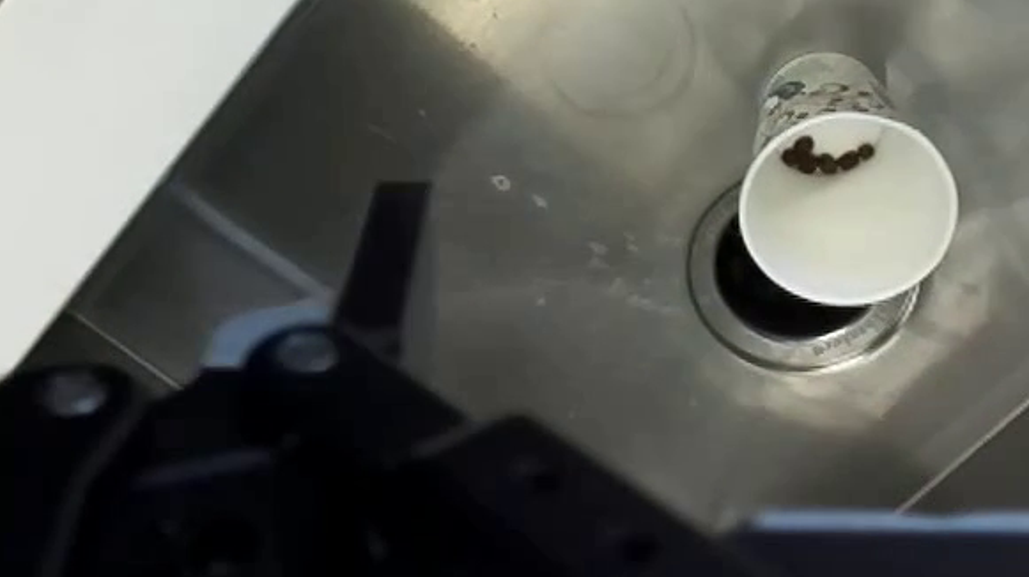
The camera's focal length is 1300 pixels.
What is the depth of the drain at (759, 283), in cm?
70.6
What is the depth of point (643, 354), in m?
0.711
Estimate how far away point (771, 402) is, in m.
0.713
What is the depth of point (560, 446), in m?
0.094
